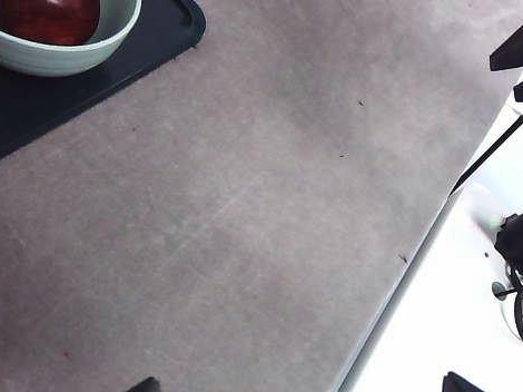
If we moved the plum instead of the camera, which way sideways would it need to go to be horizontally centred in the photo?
right
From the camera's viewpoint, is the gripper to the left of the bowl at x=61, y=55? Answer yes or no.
no
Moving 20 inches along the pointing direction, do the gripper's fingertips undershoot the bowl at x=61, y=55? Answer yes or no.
no
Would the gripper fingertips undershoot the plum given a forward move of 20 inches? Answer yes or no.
no
